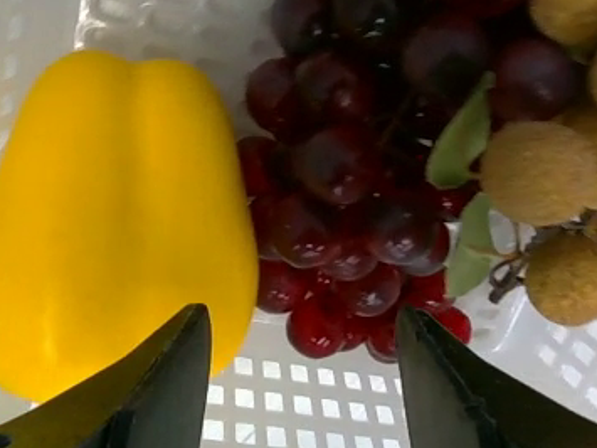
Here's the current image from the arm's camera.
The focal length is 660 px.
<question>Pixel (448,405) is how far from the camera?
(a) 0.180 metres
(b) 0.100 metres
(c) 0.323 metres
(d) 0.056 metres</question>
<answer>(b)</answer>
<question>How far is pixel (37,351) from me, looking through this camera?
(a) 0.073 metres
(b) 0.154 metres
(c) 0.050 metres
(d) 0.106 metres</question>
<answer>(b)</answer>
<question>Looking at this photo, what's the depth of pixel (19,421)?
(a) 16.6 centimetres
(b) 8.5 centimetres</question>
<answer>(b)</answer>
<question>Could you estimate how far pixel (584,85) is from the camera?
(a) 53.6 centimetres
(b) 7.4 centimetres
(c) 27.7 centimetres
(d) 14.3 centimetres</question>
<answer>(d)</answer>
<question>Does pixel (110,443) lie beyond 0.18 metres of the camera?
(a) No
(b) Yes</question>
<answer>(a)</answer>
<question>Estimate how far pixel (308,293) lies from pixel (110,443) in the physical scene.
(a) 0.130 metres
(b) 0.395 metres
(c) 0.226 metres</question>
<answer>(a)</answer>
